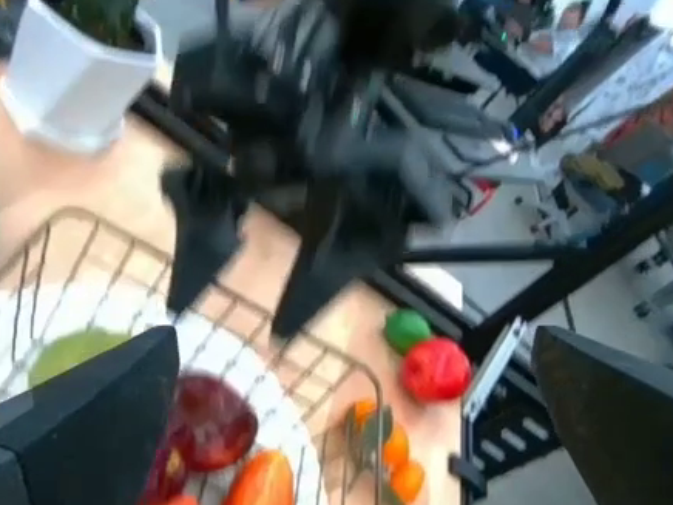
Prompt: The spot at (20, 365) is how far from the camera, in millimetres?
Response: Its depth is about 365 mm.

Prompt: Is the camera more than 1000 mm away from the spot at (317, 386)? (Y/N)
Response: N

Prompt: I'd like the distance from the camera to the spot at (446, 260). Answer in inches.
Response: The depth is 27.0 in.

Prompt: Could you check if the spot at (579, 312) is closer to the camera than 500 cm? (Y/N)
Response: Y

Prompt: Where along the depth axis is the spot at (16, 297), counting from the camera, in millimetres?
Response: Its depth is about 395 mm.

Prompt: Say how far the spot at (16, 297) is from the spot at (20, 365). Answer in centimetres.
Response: About 6.2 cm apart.

